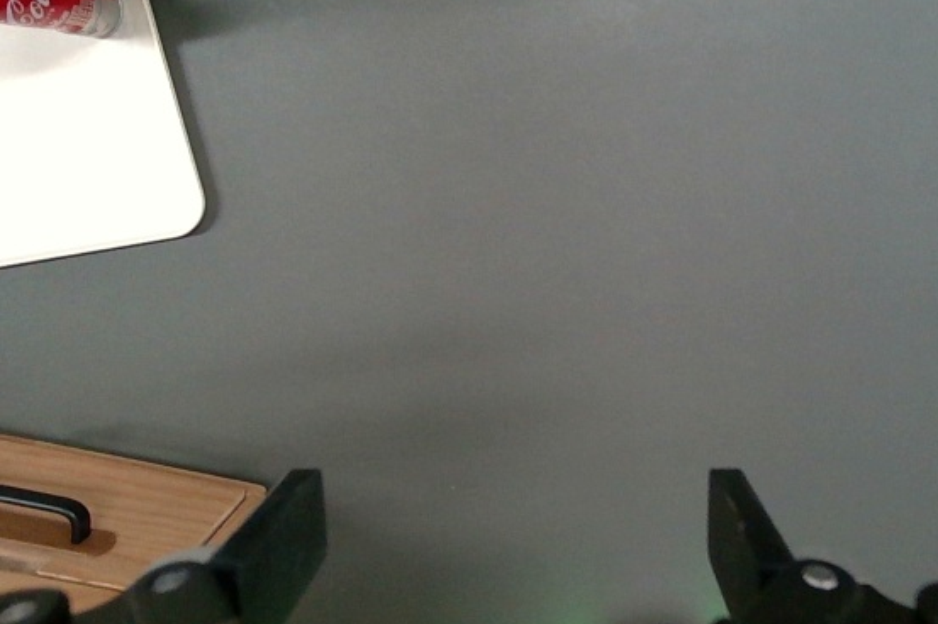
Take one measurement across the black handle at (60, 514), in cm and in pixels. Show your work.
Real size ~ 7.2 cm
Edges: (13, 487), (90, 531)
Size in the image = sqrt((90 - 13)**2 + (531 - 487)**2) = 89 px
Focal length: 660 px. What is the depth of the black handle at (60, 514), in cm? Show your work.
Depth = focal length * real size / size in the image = 660 * 7.2 / 89 = 53.4 cm
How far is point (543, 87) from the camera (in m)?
0.58
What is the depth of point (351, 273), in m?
0.62
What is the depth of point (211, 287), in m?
0.62
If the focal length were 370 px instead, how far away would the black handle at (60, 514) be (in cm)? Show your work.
Depth = focal length * real size / size in the image = 370 * 7.2 / 89 = 29.9 cm
